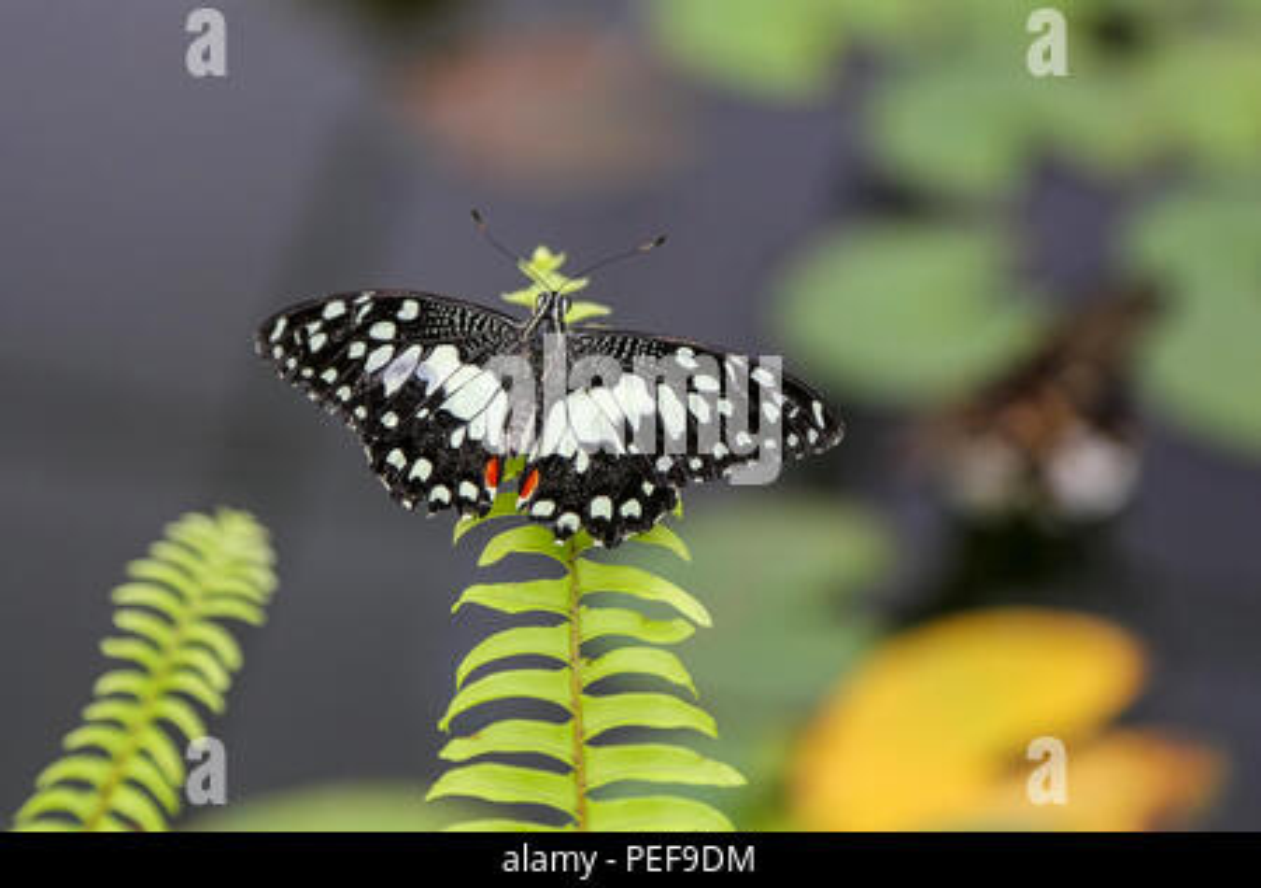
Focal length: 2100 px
How far does the black and white butterfly near (536, 418) lie from the point of view of this shot in cm?
about 30.5 centimetres
Measure how far the green leaf near (158, 676) and the black and white butterfly near (536, 418) are from each other. (Unit: cm)
about 6.5 centimetres
distance camera the green leaf near (158, 676)
(Unit: cm)
about 29.5 centimetres
Depth reading at point (357, 359) in cm?
about 31.4 centimetres
Check whether the distance from the camera to point (665, 446) exceeds 20 centimetres.
yes
Depth to point (645, 466), please. (Unit: cm)
about 30.2 centimetres
What is the depth value of point (477, 410) in cm?
about 31.1 centimetres
